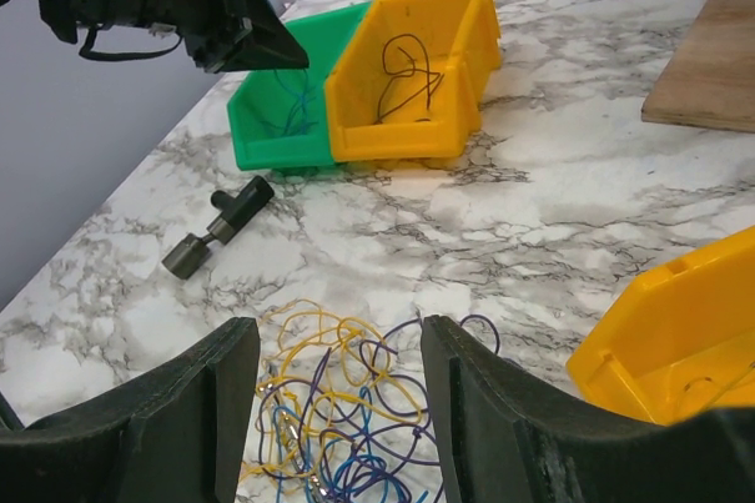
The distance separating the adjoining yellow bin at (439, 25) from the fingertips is 43.0 cm.
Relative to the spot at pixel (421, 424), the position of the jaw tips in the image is higher.
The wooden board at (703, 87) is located 34.7 cm from the end effector's fingertips.
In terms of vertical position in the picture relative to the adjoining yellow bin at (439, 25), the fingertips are further down.
